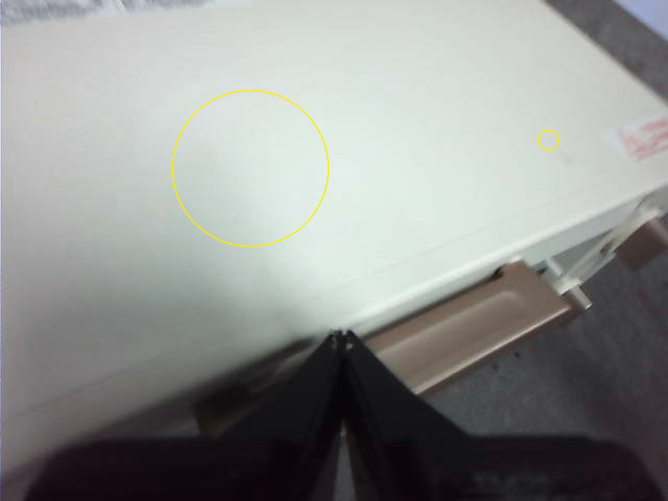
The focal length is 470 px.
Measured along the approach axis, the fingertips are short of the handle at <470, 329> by 43 mm.
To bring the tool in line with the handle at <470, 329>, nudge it right.
